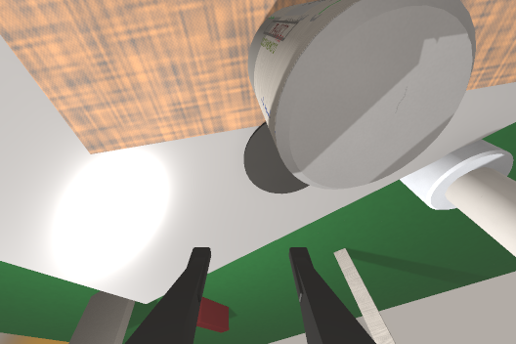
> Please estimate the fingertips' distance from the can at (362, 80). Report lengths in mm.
approximately 91 millimeters
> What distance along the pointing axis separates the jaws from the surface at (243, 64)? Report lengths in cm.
approximately 10.4 centimeters
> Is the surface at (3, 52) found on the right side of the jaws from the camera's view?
no
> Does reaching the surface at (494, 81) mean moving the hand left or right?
right
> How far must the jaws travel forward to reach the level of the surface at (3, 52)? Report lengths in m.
approximately 0.088 meters
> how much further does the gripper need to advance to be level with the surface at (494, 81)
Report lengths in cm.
approximately 12.9 centimeters
